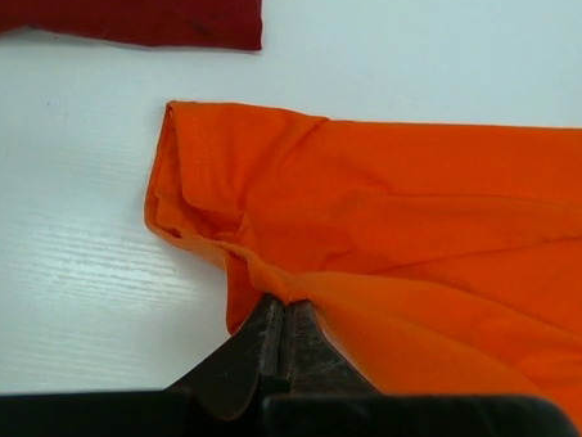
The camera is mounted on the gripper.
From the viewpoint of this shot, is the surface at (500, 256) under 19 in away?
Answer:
Yes.
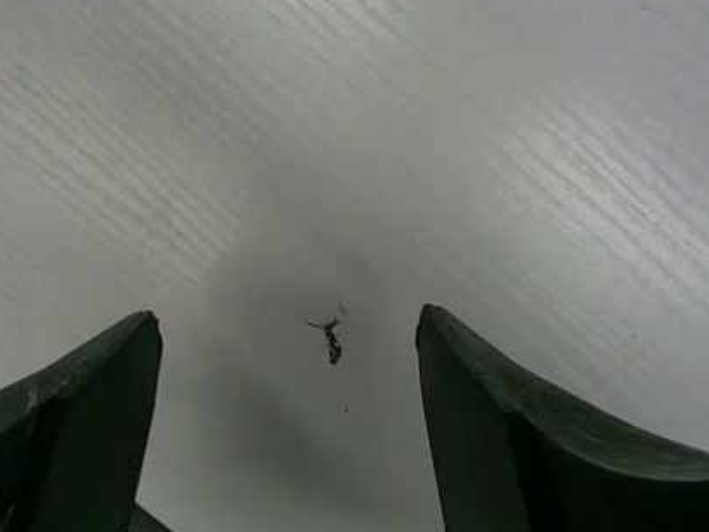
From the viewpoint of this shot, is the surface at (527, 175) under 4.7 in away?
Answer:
No.
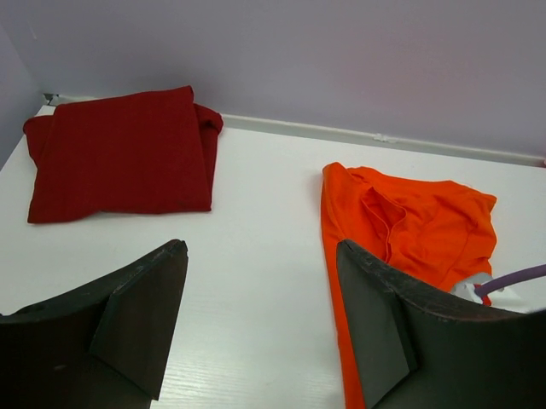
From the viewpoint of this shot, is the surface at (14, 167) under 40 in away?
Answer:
Yes.
